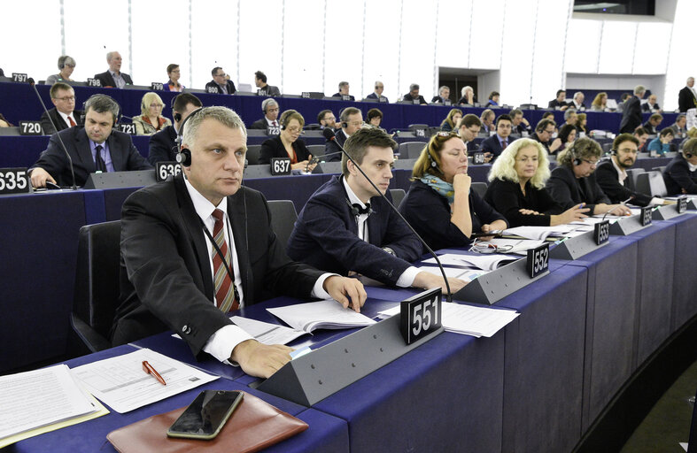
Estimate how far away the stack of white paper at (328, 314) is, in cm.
121.2
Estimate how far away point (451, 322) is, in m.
1.142
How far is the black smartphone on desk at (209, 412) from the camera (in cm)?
70.1
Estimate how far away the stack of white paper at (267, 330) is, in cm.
111.2
